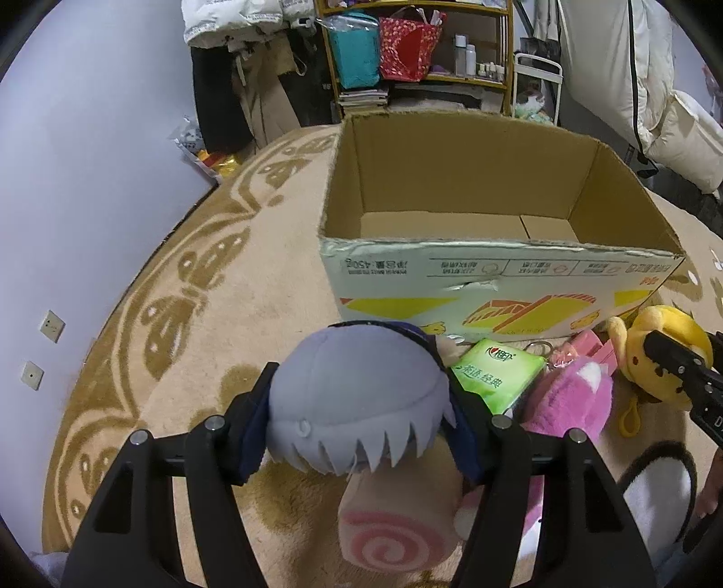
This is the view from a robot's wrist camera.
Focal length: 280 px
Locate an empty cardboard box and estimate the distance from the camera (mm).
[475, 190], 236 millimetres
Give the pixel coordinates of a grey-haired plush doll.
[357, 398]
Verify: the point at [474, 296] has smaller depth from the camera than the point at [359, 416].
No
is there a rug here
Yes
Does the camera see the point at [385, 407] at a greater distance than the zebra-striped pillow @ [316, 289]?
I don't see a zebra-striped pillow.
